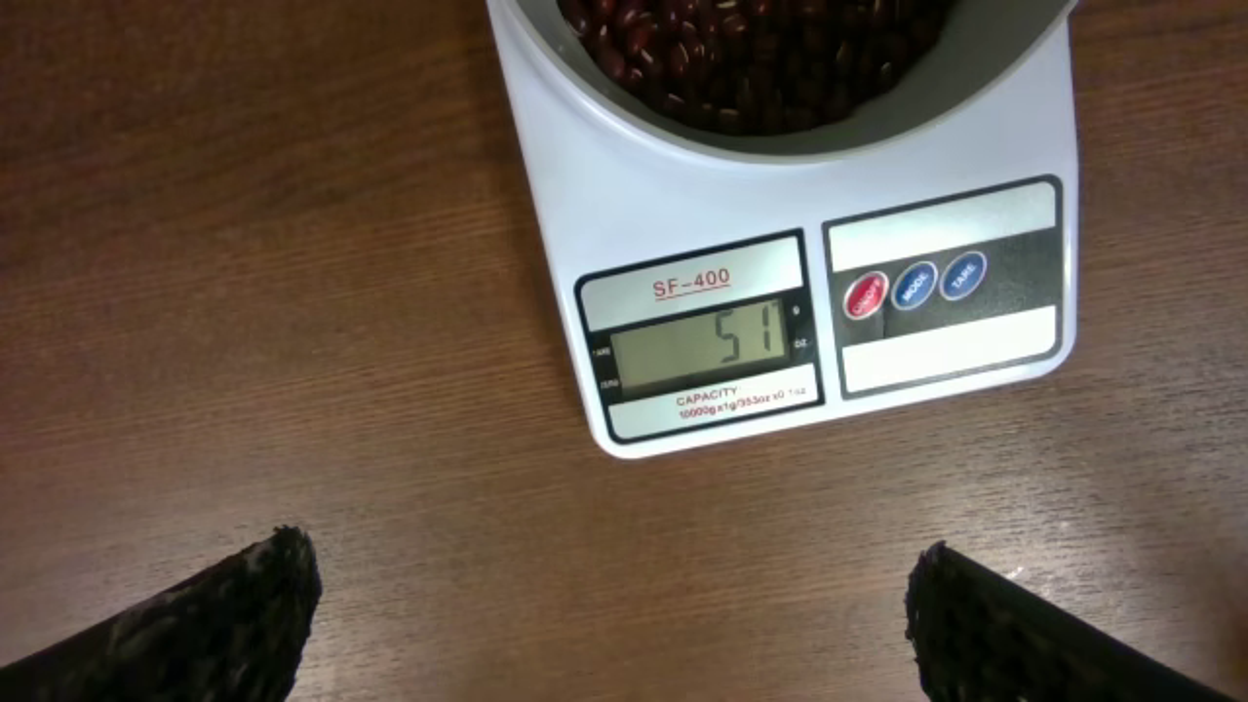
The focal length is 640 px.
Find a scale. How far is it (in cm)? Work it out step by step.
Location: (790, 295)
Endpoints: (541, 229), (1077, 229)
Span in the image = 1077 - 541 = 536 px
Physical span ≈ 15.5 cm
Distance = focal length * physical span / span in the image = 640 * 15.5 / 536 = 18.5 cm
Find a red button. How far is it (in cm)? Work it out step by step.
Location: (868, 291)
Endpoints: (847, 314), (885, 276)
Span in the image = sqrt((885 - 847)^2 + (314 - 276)^2) = 54 px
Physical span ≈ 1.6 cm
Distance = focal length * physical span / span in the image = 640 * 1.6 / 54 = 19.0 cm
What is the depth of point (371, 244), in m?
0.208
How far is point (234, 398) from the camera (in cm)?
21.9
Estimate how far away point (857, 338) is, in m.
0.192
